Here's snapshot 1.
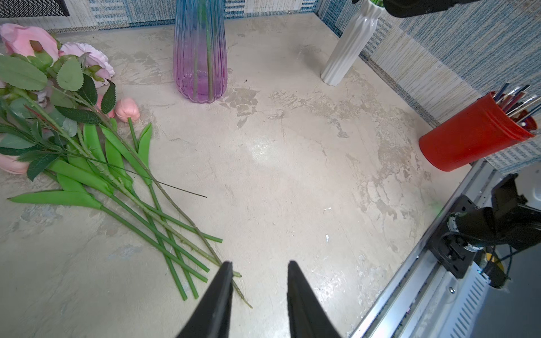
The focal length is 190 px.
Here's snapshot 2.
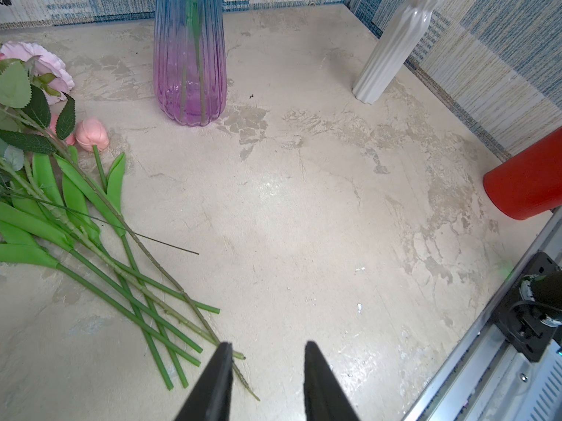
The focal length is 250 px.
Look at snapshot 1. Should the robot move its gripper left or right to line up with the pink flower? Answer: Left.
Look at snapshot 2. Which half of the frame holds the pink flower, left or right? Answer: Left.
